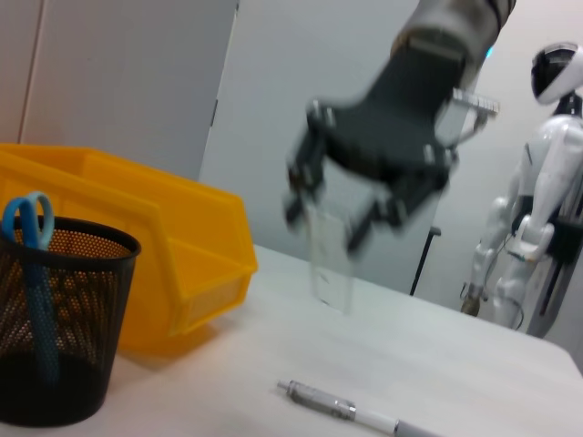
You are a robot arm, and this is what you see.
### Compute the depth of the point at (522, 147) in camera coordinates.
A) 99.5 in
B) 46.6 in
A)

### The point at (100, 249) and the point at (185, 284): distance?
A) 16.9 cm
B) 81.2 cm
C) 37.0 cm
A)

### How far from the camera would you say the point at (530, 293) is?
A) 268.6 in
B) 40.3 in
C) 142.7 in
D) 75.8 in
D)

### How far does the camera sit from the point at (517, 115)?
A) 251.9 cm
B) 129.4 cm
A)

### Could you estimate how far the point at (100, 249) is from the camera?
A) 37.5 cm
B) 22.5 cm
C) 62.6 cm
A)

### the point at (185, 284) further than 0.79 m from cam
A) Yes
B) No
B)

